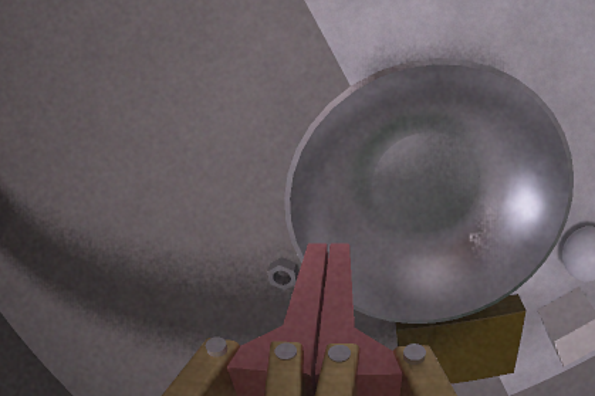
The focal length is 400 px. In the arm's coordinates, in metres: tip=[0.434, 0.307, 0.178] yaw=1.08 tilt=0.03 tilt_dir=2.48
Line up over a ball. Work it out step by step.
Ball: at (588, 253)
Going straight down, the gripper lands at: (343, 144)
Error right in the picture ≈ 0.161 m
Error up in the picture ≈ -0.070 m
Picture right, in the arm's axes = (cos(yaw), sin(yaw)) = (cos(1.08), sin(1.08)) = (0.471, 0.882)
Picture up, in the arm's axes = (-sin(yaw), cos(yaw)) = (-0.882, 0.471)
Move = error right × picture right + error up × picture up = 0.161 × (0.471, 0.882) + (-0.070) × (-0.882, 0.471) = (0.138, 0.109) m
Target = tip + move = (0.434, 0.307) + (0.138, 0.109) = (0.572, 0.416) m
Length of the move = √(0.138² + 0.109²) = 0.176 m
Lined up before the move (within 0.02 m)? 0.176 ≥ 0.02, so no
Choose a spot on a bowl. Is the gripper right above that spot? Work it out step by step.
Bowl: at (433, 188)
Going straight down, the gripper lands at: (343, 144)
Error right in the picture ≈ 0.055 m
Error up in the picture ≈ -0.032 m
Picture right, in the arm's axes = (cos(yaw), sin(yaw)) = (cos(1.08), sin(1.08)) = (0.471, 0.882)
Picture up, in the arm's axes = (-sin(yaw), cos(yaw)) = (-0.882, 0.471)
Move = error right × picture right + error up × picture up = 0.055 × (0.471, 0.882) + (-0.032) × (-0.882, 0.471) = (0.054, 0.033) m
Target = tip + move = (0.434, 0.307) + (0.054, 0.033) = (0.488, 0.340) m
Length of the move = √(0.054² + 0.033²) = 0.063 m
Lined up (within 0.02 m)? 0.063 ≥ 0.02, so no
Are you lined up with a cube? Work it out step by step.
Cube: at (572, 325)
Going straight down, the gripper lands at: (343, 144)
Error right in the picture ≈ 0.170 m
Error up in the picture ≈ -0.137 m
Picture right, in the arm's axes = (cos(yaw), sin(yaw)) = (cos(1.08), sin(1.08)) = (0.471, 0.882)
Picture up, in the arm's axes = (-sin(yaw), cos(yaw)) = (-0.882, 0.471)
Move = error right × picture right + error up × picture up = 0.170 × (0.471, 0.882) + (-0.137) × (-0.882, 0.471) = (0.201, 0.085) m
Target = tip + move = (0.434, 0.307) + (0.201, 0.085) = (0.635, 0.392) m
Length of the move = √(0.201² + 0.085²) = 0.218 m
Lined up (within 0.02 m)? 0.218 ≥ 0.02, so no
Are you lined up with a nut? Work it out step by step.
Nut: at (280, 278)
Going straight down, the gripper lands at: (343, 144)
Error right in the picture ≈ -0.048 m
Error up in the picture ≈ -0.105 m
Picture right, in the arm's axes = (cos(yaw), sin(yaw)) = (cos(1.08), sin(1.08)) = (0.471, 0.882)
Picture up, in the arm's axes = (-sin(yaw), cos(yaw)) = (-0.882, 0.471)
Move = error right × picture right + error up × picture up = -0.048 × (0.471, 0.882) + (-0.105) × (-0.882, 0.471) = (0.070, -0.092) m
Target = tip + move = (0.434, 0.307) + (0.070, -0.092) = (0.504, 0.215) m
Length of the move = √(0.070² + (-0.092)²) = 0.116 m
Lined up (within 0.02 m)? 0.116 ≥ 0.02, so no
